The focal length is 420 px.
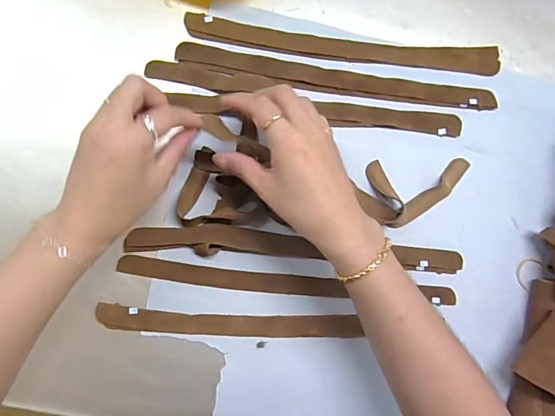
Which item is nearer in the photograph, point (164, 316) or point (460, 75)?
point (164, 316)

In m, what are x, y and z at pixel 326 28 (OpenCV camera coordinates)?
(0.048, -0.181, 0.418)

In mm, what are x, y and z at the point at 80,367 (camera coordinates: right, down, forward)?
(-175, 141, 362)

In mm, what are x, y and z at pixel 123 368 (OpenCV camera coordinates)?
(-140, 145, 371)

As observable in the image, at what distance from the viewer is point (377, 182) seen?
0.415 meters

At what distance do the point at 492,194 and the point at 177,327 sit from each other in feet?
1.110

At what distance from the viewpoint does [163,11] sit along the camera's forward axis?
39.5 cm

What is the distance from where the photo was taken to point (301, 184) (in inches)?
12.14

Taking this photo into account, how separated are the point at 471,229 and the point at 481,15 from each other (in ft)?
0.742

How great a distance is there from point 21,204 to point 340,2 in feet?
1.205

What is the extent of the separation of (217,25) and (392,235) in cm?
26.6

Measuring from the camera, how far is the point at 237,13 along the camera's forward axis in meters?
0.405

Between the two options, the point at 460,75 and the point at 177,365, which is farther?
the point at 460,75

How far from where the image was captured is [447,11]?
44.4 centimetres

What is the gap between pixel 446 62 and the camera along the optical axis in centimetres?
43.6

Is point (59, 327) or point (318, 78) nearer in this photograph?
point (59, 327)

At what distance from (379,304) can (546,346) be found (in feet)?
0.622

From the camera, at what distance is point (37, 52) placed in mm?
376

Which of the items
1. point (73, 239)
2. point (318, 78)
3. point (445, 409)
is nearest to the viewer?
point (73, 239)

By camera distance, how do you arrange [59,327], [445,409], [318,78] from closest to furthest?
[445,409]
[59,327]
[318,78]

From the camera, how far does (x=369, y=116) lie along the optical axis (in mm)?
417

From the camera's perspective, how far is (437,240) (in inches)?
16.59

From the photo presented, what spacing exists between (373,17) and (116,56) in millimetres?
259
